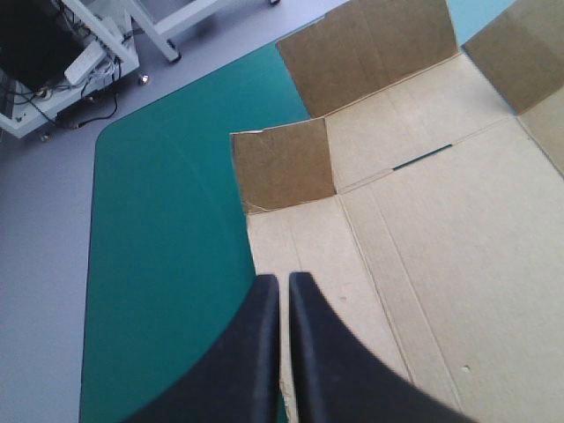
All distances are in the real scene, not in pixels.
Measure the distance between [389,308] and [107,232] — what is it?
1.227 ft

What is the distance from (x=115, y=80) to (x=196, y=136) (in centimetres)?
167.2

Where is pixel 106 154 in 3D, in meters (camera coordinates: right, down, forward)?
(-0.256, -0.052, 0.650)

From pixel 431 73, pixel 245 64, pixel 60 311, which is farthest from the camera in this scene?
pixel 60 311

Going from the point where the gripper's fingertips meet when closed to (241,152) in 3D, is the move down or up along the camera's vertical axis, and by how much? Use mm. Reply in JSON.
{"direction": "up", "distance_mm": 67}

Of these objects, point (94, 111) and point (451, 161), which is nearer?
point (451, 161)

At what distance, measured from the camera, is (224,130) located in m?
0.57

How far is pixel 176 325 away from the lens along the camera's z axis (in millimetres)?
454

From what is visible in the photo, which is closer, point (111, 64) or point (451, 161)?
point (451, 161)

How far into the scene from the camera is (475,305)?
0.35m

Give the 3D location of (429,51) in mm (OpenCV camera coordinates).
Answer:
(162, -149, 473)

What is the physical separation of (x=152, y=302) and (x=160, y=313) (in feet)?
0.06

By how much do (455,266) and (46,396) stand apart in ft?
5.19

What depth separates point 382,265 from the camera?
0.39 metres

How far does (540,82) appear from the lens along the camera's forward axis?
399 mm

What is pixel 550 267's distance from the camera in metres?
0.34

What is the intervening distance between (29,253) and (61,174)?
1.284 feet

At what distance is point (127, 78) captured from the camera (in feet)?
7.23

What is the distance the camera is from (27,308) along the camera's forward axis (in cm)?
172.2

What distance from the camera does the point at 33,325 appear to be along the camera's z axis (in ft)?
5.46

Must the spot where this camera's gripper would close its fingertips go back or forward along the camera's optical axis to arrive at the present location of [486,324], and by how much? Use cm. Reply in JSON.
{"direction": "forward", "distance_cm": 21.8}

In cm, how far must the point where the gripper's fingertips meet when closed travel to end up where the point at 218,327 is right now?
33.6

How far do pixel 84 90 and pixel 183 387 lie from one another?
2264 millimetres

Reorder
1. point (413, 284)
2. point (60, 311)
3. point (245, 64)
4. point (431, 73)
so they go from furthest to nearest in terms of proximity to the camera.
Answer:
point (60, 311)
point (245, 64)
point (431, 73)
point (413, 284)

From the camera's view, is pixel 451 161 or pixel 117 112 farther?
pixel 117 112

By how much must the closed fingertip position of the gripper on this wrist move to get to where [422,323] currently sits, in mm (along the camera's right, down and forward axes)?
(115, 78, 236)

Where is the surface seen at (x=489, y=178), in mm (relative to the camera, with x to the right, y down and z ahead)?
(188, -10, 393)
